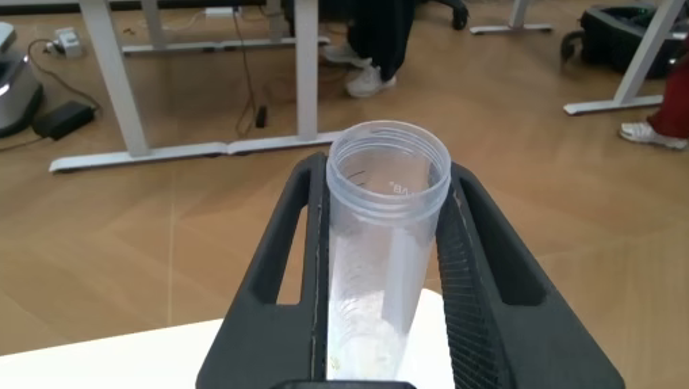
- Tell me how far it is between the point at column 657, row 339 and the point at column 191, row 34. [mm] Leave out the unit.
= 2485
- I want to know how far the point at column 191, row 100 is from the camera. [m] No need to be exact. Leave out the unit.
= 1.91
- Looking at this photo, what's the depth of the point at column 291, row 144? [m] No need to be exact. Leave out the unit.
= 1.65
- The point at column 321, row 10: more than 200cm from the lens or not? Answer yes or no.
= Yes
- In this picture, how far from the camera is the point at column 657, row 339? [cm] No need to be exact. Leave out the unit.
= 110
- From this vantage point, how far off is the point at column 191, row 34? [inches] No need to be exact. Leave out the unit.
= 97
